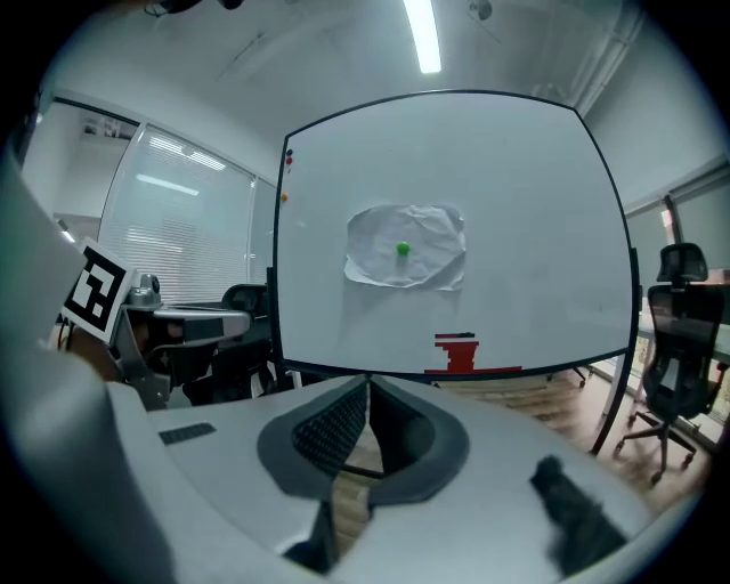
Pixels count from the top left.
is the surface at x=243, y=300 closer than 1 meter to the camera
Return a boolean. True
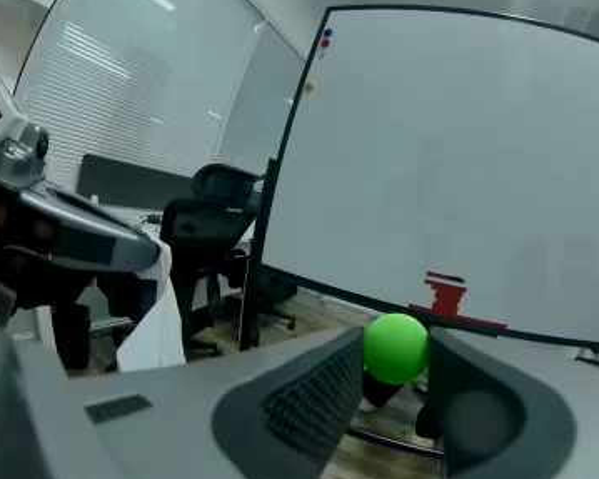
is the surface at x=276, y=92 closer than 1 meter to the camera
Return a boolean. False
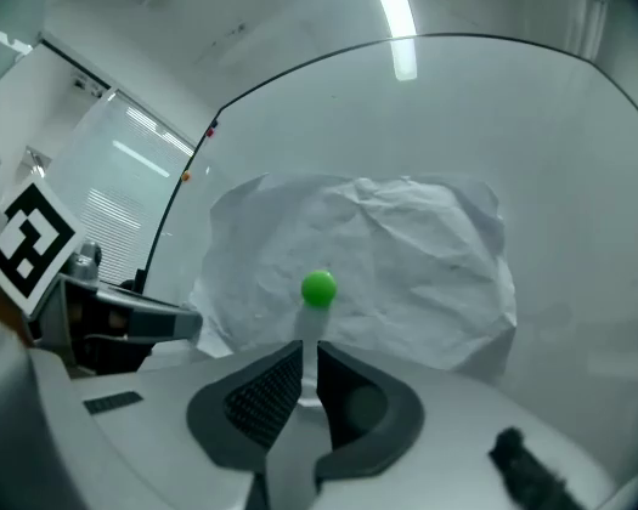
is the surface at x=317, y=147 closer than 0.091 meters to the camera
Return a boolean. False
